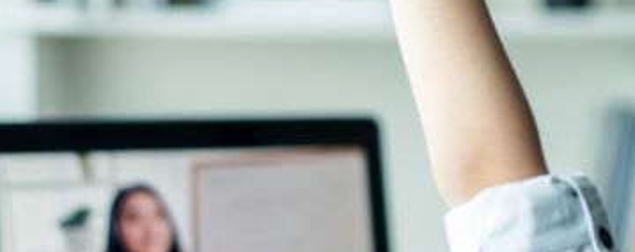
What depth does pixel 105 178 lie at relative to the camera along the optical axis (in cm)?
124

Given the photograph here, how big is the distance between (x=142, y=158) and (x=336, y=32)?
2.47ft

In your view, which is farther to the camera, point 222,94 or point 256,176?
point 222,94

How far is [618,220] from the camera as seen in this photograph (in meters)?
2.01

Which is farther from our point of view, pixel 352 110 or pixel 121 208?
pixel 352 110

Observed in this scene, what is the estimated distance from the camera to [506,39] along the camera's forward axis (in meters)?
2.07

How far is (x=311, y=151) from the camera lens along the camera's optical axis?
133 centimetres

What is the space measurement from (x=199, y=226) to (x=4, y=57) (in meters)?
0.77

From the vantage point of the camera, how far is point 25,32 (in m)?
1.95

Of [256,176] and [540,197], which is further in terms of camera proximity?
[256,176]

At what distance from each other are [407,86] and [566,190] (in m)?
1.42

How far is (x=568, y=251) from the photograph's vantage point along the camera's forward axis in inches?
29.1

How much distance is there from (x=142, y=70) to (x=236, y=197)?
2.84ft

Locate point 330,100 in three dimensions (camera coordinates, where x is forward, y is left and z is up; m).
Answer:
(2.15, -0.02, 0.03)

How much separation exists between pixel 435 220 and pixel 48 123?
3.41ft

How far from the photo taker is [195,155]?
1.28 metres

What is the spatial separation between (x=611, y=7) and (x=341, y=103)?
1.31ft

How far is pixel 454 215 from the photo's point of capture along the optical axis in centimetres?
73

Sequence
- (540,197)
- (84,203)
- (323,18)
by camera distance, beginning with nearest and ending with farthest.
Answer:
(540,197)
(84,203)
(323,18)

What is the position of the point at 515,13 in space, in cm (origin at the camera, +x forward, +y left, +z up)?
(216, -27, 15)

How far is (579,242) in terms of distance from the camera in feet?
2.43

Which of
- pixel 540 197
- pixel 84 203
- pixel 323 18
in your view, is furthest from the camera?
pixel 323 18

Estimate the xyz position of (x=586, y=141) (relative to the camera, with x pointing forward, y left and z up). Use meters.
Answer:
(2.18, -0.37, -0.02)
